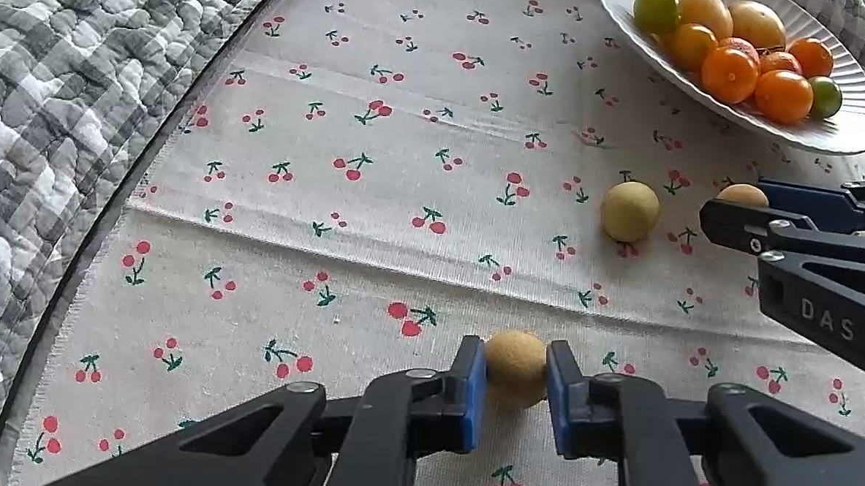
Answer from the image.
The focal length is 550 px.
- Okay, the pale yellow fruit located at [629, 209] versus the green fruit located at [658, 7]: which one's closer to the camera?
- The pale yellow fruit.
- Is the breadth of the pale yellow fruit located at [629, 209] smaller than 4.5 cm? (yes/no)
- Yes.
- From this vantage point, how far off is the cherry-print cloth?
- Roughly 22.9 cm.
